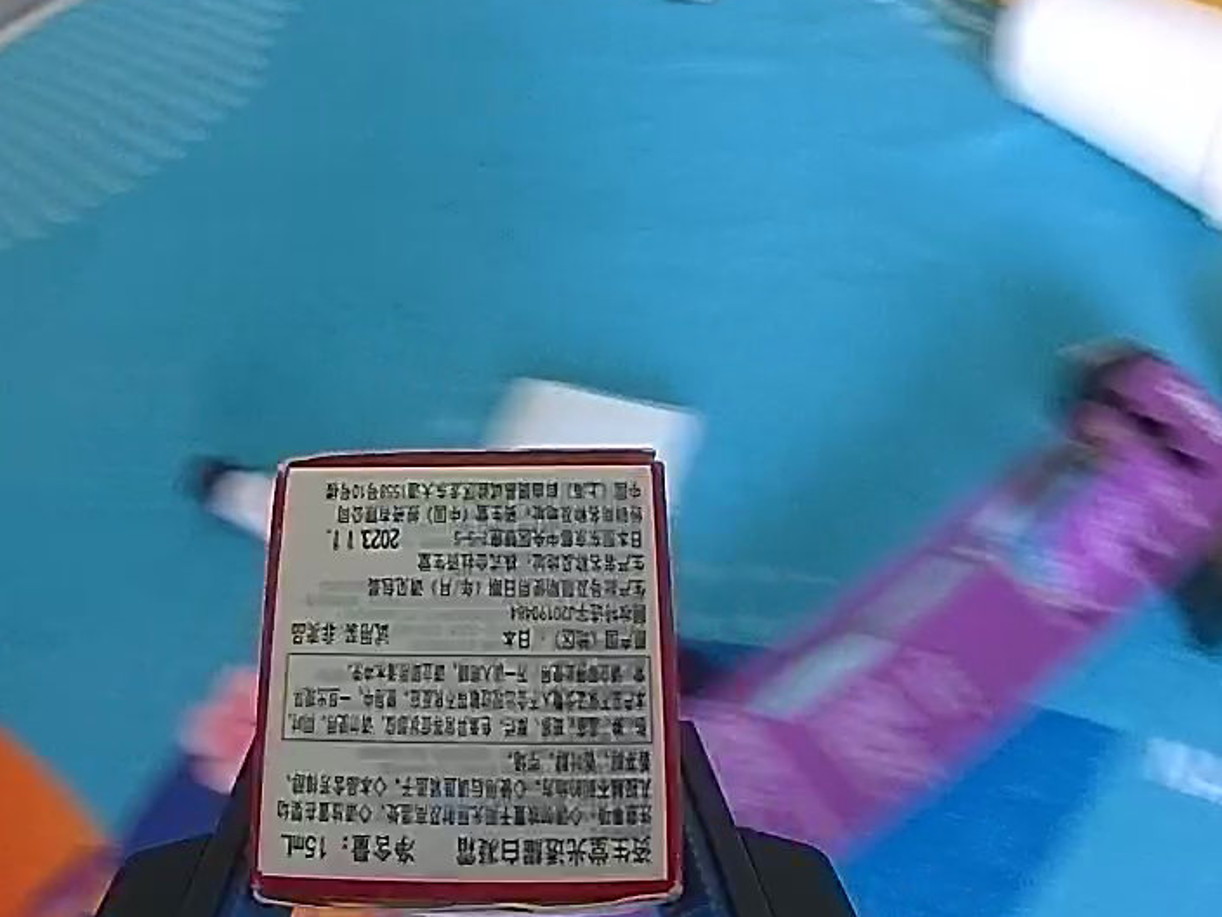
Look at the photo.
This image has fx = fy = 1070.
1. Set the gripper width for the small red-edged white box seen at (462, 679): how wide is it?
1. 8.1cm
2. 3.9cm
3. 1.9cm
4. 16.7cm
2.
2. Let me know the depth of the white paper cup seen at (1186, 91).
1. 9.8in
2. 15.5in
1.
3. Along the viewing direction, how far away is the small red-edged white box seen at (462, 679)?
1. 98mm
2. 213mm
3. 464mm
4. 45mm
1.
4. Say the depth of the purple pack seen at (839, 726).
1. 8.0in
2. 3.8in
1.
